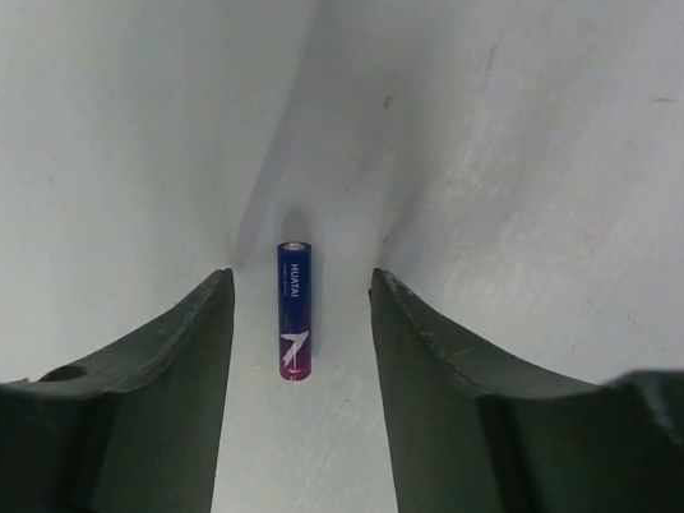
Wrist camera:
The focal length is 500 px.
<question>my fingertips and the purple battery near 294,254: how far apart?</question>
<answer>0.4 inches</answer>
